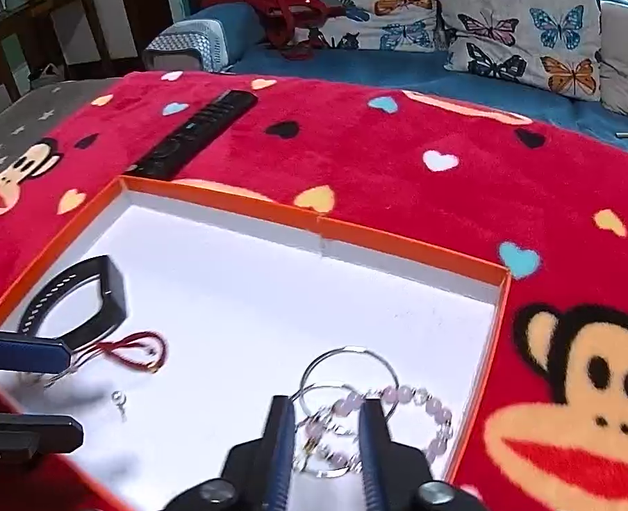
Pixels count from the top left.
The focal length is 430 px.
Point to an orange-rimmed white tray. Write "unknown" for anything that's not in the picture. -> x=321, y=221
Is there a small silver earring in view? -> yep
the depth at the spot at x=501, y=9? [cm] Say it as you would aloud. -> one hundred nineteen centimetres
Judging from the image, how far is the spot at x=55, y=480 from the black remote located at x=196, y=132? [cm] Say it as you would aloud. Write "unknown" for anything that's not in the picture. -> thirty-one centimetres
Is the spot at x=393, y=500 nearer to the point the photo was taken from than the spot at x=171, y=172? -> yep
